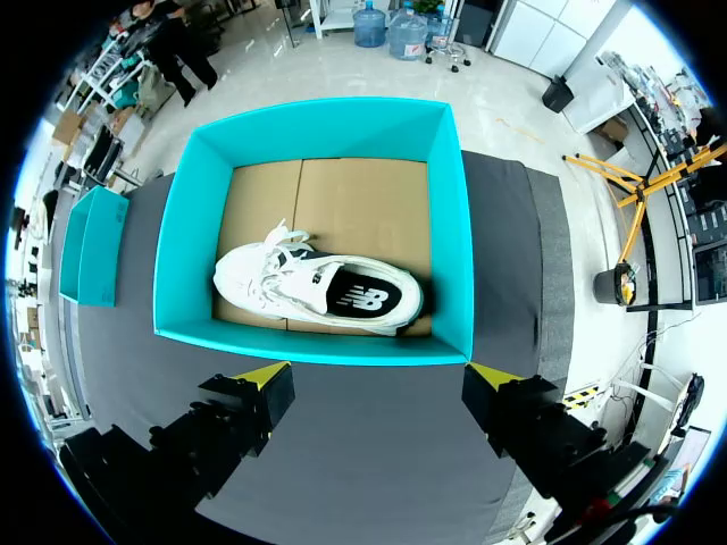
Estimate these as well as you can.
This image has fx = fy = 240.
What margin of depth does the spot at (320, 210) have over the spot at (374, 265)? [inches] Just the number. 3.8
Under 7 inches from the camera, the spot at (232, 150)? Nope
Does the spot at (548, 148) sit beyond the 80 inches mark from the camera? Nope
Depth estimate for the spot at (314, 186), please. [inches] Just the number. 13.9
